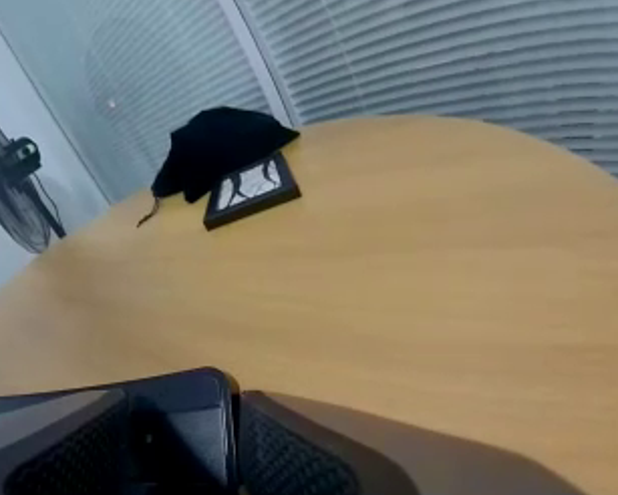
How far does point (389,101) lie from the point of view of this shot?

56.7 centimeters from the camera.

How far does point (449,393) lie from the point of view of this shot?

13.3 centimeters from the camera.

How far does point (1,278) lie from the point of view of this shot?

88.0 centimeters from the camera.

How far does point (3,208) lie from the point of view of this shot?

76.6 centimeters from the camera.

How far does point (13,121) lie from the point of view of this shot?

81.5 centimeters from the camera.

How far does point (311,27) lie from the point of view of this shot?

51.2 centimeters from the camera.

